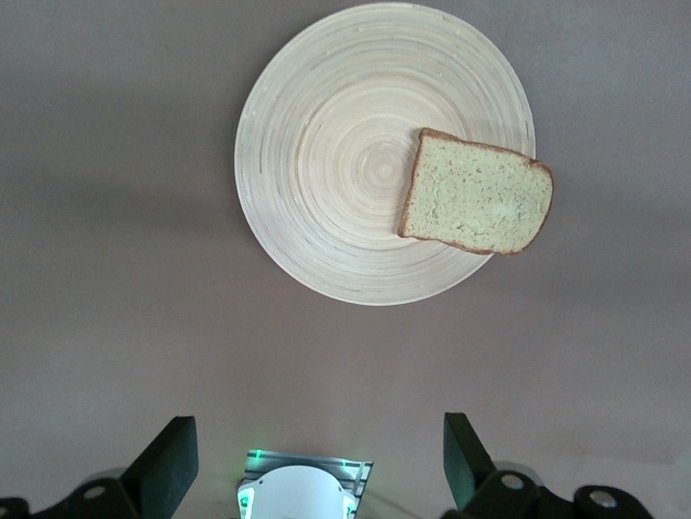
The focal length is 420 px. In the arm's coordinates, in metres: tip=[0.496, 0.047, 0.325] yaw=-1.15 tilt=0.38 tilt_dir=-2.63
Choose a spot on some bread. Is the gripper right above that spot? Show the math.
Bread: at (478, 199)
Going straight down, the gripper lands at: (325, 188)
Gap right in the picture ≈ 0.158 m
Gap up in the picture ≈ -0.007 m
Picture right, in the arm's axes = (cos(yaw), sin(yaw)) = (cos(-1.15), sin(-1.15)) = (0.408, -0.913)
Picture up, in the arm's axes = (-sin(yaw), cos(yaw)) = (0.913, 0.408)
Move = gap right × picture right + gap up × picture up = 0.158 × (0.408, -0.913) + (-0.007) × (0.913, 0.408) = (0.058, -0.147) m
New position = tip + move = (0.496, 0.047) + (0.058, -0.147) = (0.554, -0.100) m
Length of the move = √(0.058² + (-0.147)²) = 0.158 m
Lined up (within 0.02 m)? 0.158 ≥ 0.02, so no
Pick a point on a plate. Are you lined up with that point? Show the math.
Plate: at (339, 105)
Going straight down, the gripper lands at: (325, 188)
Gap right in the picture ≈ 0.018 m
Gap up in the picture ≈ 0.084 m
Picture right, in the arm's axes = (cos(yaw), sin(yaw)) = (cos(-1.15), sin(-1.15)) = (0.408, -0.913)
Picture up, in the arm's axes = (-sin(yaw), cos(yaw)) = (0.913, 0.408)
Move = gap right × picture right + gap up × picture up = 0.018 × (0.408, -0.913) + 0.084 × (0.913, 0.408) = (0.084, 0.018) m
New position = tip + move = (0.496, 0.047) + (0.084, 0.018) = (0.580, 0.065) m
Length of the move = √(0.084² + 0.018²) = 0.086 m
Lined up (within 0.02 m)? 0.086 ≥ 0.02, so no
